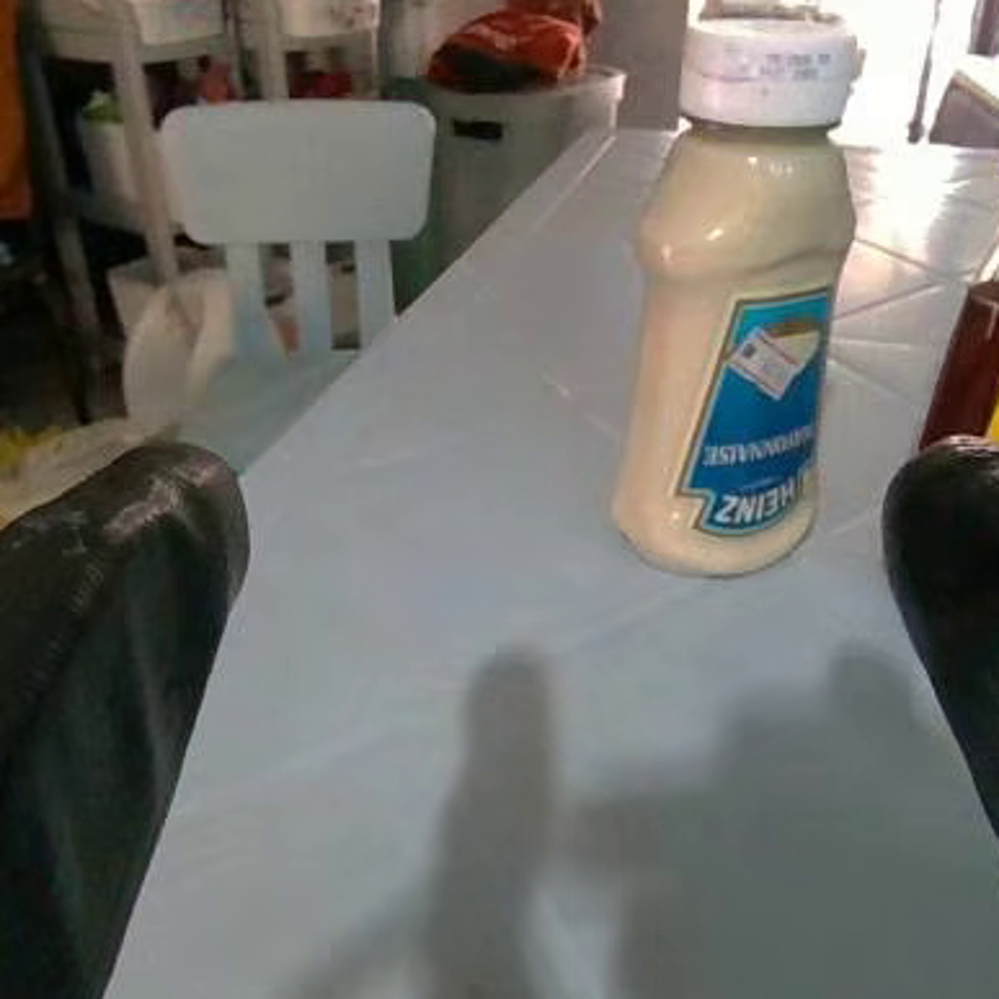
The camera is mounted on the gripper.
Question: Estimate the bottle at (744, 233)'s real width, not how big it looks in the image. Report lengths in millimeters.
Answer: 47

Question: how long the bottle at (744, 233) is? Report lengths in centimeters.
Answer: 13.8

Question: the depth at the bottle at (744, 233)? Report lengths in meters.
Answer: 0.243

